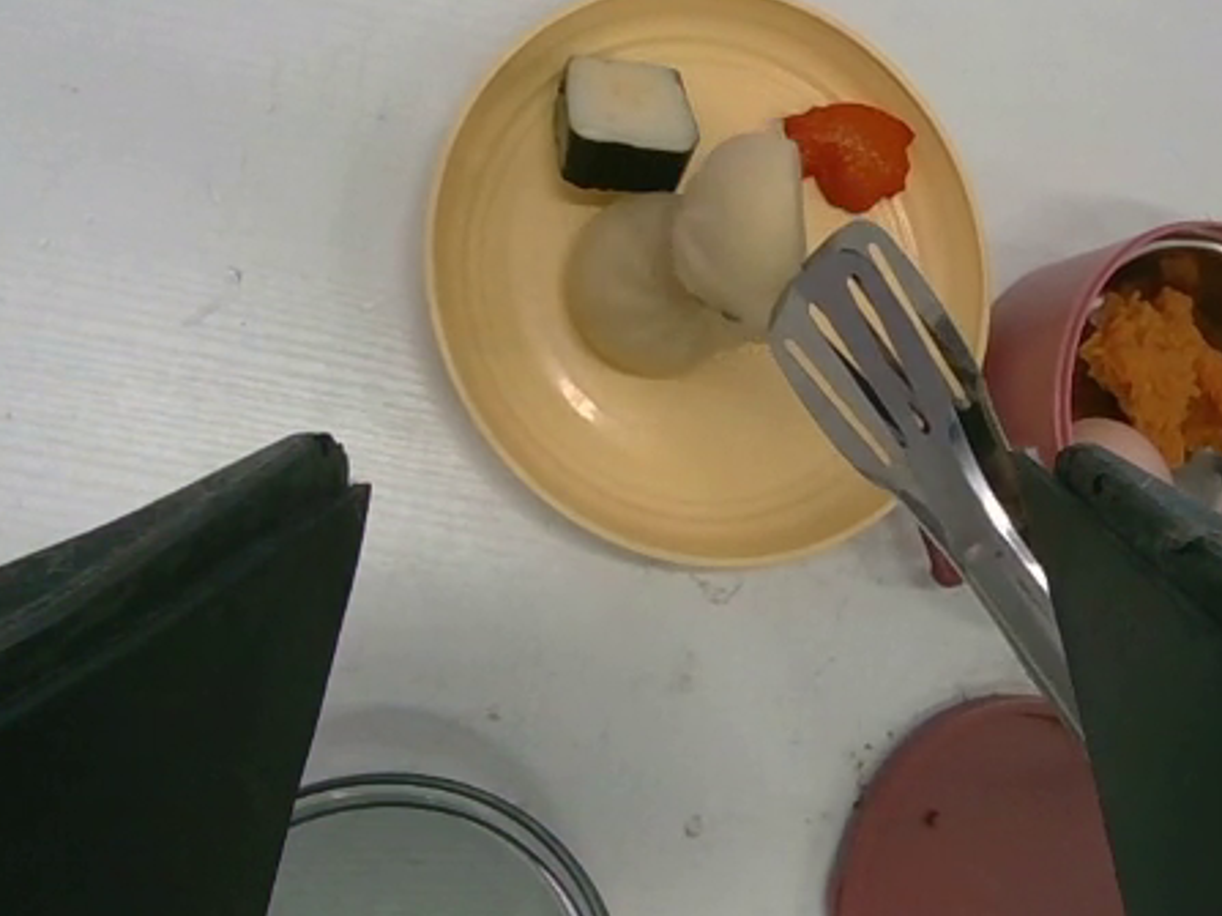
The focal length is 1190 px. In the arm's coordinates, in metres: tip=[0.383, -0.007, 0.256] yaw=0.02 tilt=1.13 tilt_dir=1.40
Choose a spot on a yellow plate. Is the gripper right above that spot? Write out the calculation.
Yellow plate: pixel (690, 466)
Going straight down, the gripper lands at: (437, 529)
Gap right in the image ≈ 0.082 m
Gap up in the image ≈ 0.023 m
Image right, in the arm's axes = (cos(yaw), sin(yaw)) = (cos(0.02), sin(0.02)) = (1.000, 0.020)
Image up, in the arm's axes = (-sin(yaw), cos(yaw)) = (-0.020, 1.000)
Move = gap right × image right + gap up × image up = 0.082 × (1.000, 0.020) + 0.023 × (-0.020, 1.000) = (0.082, 0.025) m
New position = tip + move = (0.383, -0.007) + (0.082, 0.025) = (0.465, 0.018) m
Length of the move = √(0.082² + 0.025²) = 0.086 m
Lined up (within 0.02 m)? 0.086 ≥ 0.02, so no
